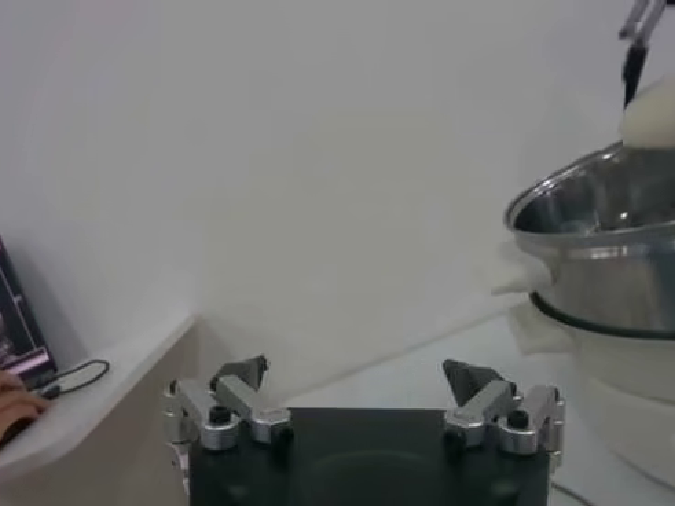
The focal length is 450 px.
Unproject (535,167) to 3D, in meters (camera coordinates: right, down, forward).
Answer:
(0.293, -0.127, 0.665)

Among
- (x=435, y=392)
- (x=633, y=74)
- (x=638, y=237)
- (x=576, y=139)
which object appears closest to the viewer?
(x=638, y=237)

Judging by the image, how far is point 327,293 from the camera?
2.412 ft

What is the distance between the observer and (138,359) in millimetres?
605

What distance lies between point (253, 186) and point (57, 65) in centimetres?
36.0

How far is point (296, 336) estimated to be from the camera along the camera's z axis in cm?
75.4

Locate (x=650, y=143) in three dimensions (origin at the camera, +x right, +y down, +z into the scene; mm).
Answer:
(251, -87, 358)

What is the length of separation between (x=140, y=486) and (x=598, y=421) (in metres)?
0.805

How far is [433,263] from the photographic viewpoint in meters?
0.709

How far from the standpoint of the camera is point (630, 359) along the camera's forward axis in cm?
30.6

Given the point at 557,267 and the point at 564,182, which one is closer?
the point at 557,267

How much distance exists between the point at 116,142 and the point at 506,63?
605mm

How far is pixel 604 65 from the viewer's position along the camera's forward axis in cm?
61.5

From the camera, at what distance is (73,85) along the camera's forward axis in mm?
707

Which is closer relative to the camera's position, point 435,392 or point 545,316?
point 545,316

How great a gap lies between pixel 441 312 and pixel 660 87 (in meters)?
0.443

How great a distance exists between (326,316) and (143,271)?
31.6 centimetres

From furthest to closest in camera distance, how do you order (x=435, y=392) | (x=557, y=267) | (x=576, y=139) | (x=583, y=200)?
(x=576, y=139) > (x=435, y=392) > (x=583, y=200) > (x=557, y=267)

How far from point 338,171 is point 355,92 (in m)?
0.117

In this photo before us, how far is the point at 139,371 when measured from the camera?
565 mm

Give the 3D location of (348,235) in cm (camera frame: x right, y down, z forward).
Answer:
(1.7, -2.7, 71.4)

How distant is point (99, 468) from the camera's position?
2.762ft

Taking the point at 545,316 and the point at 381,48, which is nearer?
the point at 545,316
